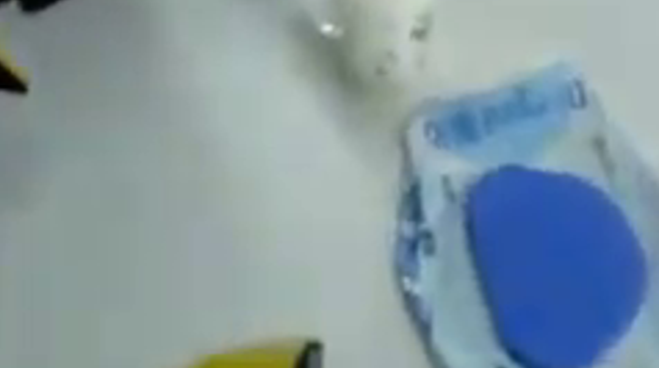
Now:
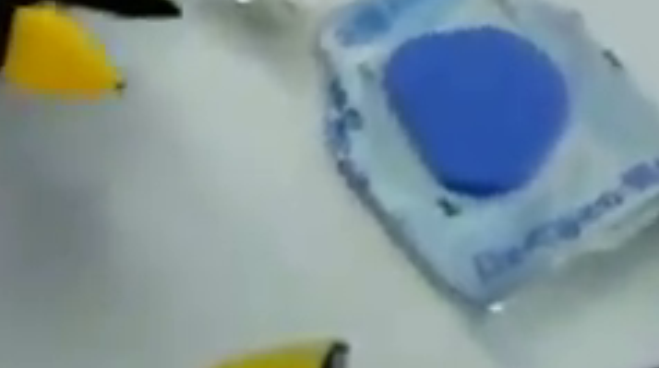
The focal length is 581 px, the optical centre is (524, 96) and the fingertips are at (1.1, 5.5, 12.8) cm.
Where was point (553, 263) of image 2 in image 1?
out of view
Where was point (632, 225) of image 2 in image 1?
out of view
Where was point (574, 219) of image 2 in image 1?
out of view
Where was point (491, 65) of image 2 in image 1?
[576, 224]
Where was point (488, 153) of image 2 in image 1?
[555, 329]
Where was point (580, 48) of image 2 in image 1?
out of view
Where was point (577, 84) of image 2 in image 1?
[655, 274]
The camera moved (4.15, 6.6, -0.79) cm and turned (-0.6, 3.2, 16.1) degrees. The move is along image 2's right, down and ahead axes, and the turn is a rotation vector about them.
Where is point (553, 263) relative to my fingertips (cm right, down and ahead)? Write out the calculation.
Match in image 1: out of view, so can't triangulate
Depth by eye ≈ 17.6 cm
Right of the camera = (x - centre x) × depth / focal length = (553 - 524) × 17.6 / 581 = 0.9 cm
Down from the camera = (y - centre y) × depth / focal length = (263 - 96) × 17.6 / 581 = 5.1 cm
From the fingertips = (right, down, depth) - fingertips = (0.9, 5.1, 17.6) - (1.1, 5.5, 12.8) = (-0.2, -0.4, 4.8) cm
Between the fingers? no
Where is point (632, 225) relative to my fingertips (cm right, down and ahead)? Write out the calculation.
Match in image 1: out of view, so can't triangulate
Depth by eye ≈ 18.7 cm
Right of the camera ≈ 3.6 cm
Down from the camera ≈ 4.3 cm
From the fingertips = (right, down, depth) - fingertips = (3.6, 4.3, 18.7) - (1.1, 5.5, 12.8) = (2.5, -1.2, 5.9) cm
Between the fingers? no
